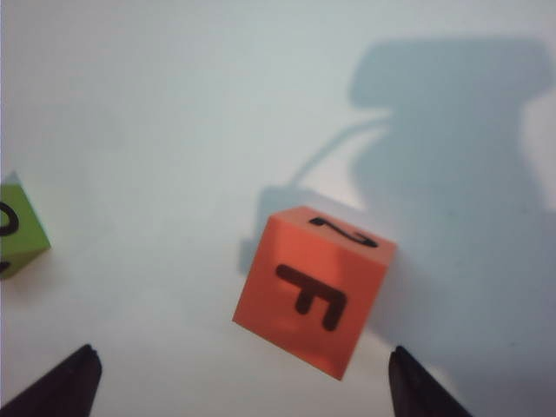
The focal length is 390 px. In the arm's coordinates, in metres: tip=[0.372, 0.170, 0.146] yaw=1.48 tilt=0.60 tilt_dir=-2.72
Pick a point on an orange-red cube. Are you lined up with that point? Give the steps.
Orange-red cube: at (314, 292)
Where the gripper would land, going straight down: (313, 297)
Offset right in the image ≈ 0.001 m
Offset up in the image ≈ 0.002 m
Image right, in the arm's axes = (cos(yaw), sin(yaw)) = (cos(1.48), sin(1.48)) = (0.091, 0.996)
Image up, in the arm's axes = (-sin(yaw), cos(yaw)) = (-0.996, 0.091)
Move = offset right × image right + offset up × image up = 0.001 × (0.091, 0.996) + 0.002 × (-0.996, 0.091) = (-0.002, 0.001) m
New position = tip + move = (0.372, 0.170) + (-0.002, 0.001) = (0.370, 0.171) m
Length of the move = √((-0.002)² + 0.001²) = 0.002 m
Lined up (within 0.02 m)? 0.002 < 0.02, so yes
